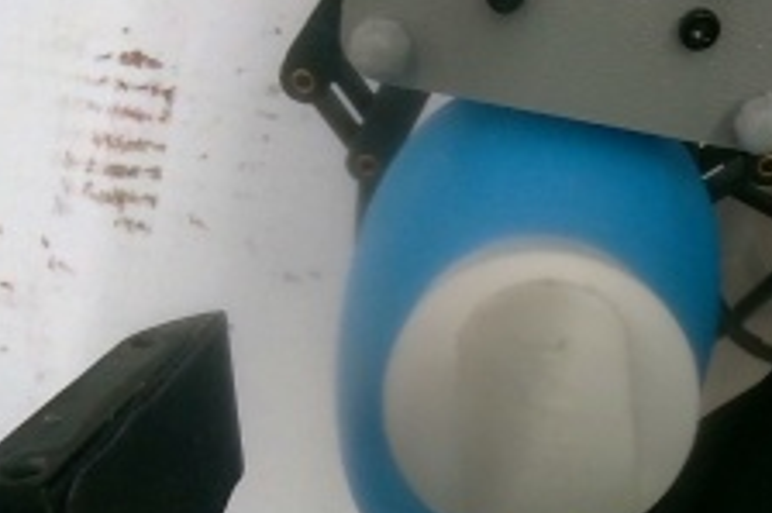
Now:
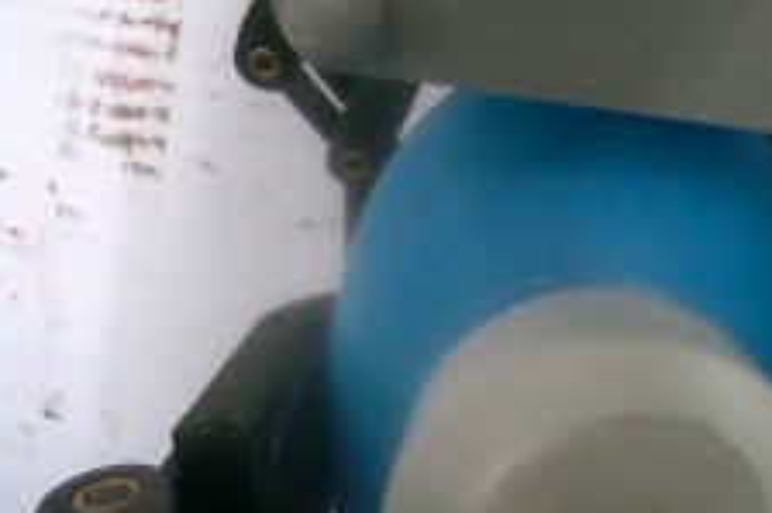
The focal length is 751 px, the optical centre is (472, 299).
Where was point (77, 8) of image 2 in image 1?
[76, 74]
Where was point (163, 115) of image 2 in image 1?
[155, 174]
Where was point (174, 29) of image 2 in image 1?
[168, 94]
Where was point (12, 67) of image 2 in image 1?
[11, 128]
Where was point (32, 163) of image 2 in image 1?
[26, 219]
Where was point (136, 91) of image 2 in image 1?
[130, 151]
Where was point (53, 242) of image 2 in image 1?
[44, 295]
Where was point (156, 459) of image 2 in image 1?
hidden
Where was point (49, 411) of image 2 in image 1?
hidden
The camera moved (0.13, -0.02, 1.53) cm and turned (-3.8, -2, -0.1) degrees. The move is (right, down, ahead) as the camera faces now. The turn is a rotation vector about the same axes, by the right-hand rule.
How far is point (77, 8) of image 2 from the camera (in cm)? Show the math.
Same point in image 1: (76, 74)
Lens distortion: small
Corrected for the turn = (76, 74) rotated by (3.8, 2, 0.1) degrees = (101, 22)
Shift in x = 101 − 77 = 24 px
Pixels from centre = 101 − 472 = -371 px
Depth = (focal length × move right − pixels from centre × move ahead) / shift = (751 × 0.13 − (-371) × 1.53) / 24 = (97.63 − (-567.63)) / 24 = 665.26 / 24 = 27.7 cm
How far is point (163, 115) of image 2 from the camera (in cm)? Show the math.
Same point in image 1: (155, 174)
Lens distortion: small
Corrected for the turn = (155, 174) rotated by (3.8, 2, 0.1) degrees = (182, 124)
Shift in x = 182 − 163 = 19 px
Pixels from centre = 182 − 472 = -290 px
Depth = (focal length × move right − pixels from centre × move ahead) / shift = (751 × 0.13 − (-290) × 1.53) / 19 = (97.63 − (-443.7)) / 19 = 541.33 / 19 = 28.5 cm
